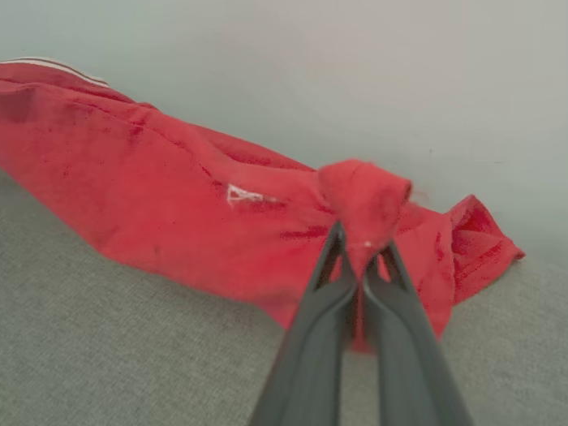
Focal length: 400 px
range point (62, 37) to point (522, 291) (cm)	65.8
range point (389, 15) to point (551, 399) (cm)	31.2
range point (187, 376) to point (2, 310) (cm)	11.6
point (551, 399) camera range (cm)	18.7
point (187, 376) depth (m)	0.210
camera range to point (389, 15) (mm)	331
